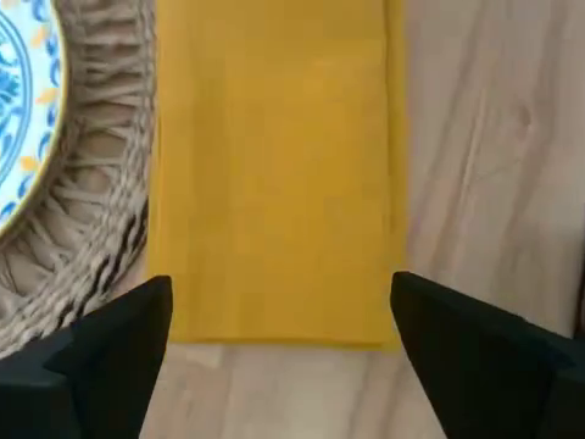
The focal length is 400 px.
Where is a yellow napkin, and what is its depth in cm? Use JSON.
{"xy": [276, 244], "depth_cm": 18.3}
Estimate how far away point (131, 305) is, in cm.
8.2
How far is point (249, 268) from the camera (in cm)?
18.4
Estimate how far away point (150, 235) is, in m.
0.197
